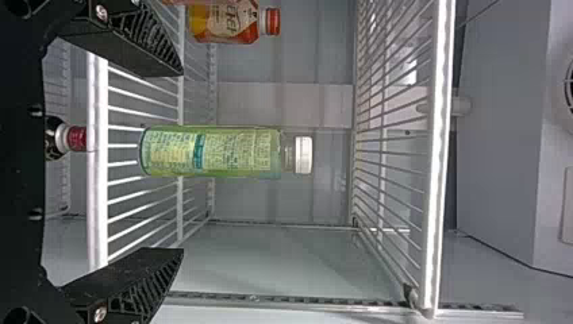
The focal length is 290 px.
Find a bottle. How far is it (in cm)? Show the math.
Location: (227, 23)
Endpoints: (189, 22), (280, 22)
Size in pixels = 280 - 189 = 91 px
Physical size ≈ 12.7 cm
Distance from the camera = focal length × physical size / size in pixels = 290 × 12.7 / 91 = 40.5 cm
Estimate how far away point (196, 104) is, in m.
0.560
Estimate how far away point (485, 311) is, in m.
0.271
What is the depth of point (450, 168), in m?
0.575
